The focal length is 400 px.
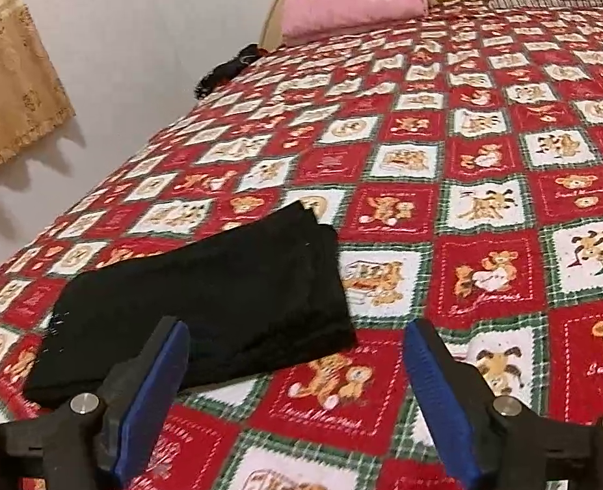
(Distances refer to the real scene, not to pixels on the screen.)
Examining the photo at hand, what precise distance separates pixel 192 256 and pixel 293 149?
0.269m

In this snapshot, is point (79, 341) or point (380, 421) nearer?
point (380, 421)

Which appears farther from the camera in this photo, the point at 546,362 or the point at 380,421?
the point at 380,421

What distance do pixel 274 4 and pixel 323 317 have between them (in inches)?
75.81

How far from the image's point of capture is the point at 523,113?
1.495 ft

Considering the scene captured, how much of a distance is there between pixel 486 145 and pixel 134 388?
455 mm

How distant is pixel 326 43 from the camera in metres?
1.315

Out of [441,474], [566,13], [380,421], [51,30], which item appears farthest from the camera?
[51,30]

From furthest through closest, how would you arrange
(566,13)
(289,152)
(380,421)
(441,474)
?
(566,13)
(289,152)
(380,421)
(441,474)

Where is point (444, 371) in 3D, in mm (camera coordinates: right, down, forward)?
(35, 31, 90)

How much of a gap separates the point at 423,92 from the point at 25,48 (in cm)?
150.1

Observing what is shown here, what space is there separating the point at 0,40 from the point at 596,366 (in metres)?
1.804

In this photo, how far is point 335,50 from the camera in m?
1.175

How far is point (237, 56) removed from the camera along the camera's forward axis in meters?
1.855

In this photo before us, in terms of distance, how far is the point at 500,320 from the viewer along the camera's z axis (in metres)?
0.237

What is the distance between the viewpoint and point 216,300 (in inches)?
12.31

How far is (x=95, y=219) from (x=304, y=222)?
17.74 inches

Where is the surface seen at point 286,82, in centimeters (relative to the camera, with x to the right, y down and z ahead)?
(-3.8, -41.9, 97.7)

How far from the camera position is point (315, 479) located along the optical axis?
7.94 inches

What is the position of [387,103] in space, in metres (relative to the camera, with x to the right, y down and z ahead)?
(0.141, -0.229, 0.614)

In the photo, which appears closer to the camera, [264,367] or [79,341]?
[264,367]

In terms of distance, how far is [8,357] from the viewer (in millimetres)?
381

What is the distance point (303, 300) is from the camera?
0.917ft
